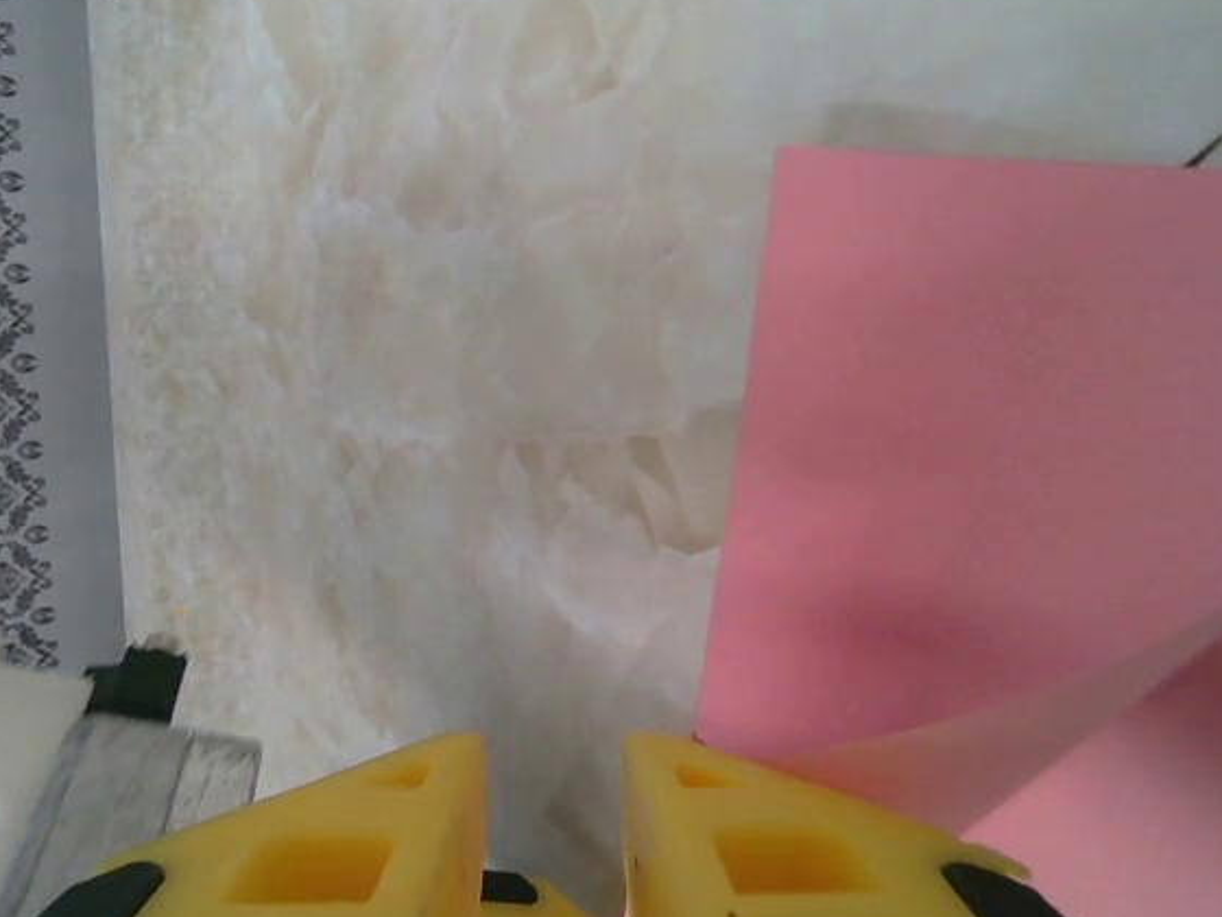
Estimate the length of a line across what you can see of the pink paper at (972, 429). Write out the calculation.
True size ≈ 8.7 cm
Endpoints: (972, 160), (972, 822)
Apparent size = 822 − 160 = 662 px
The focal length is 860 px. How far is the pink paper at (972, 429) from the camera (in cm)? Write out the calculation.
Distance from the camera = focal length × true size ÷ apparent size = 860 × 8.7 ÷ 662 = 11.3 cm
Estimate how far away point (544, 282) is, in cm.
17.6
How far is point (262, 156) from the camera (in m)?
0.29
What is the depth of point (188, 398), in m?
0.39
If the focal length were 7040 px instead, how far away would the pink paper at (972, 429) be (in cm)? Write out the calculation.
Distance from the camera = focal length × true size ÷ apparent size = 7040 × 8.7 ÷ 662 = 92.5 cm
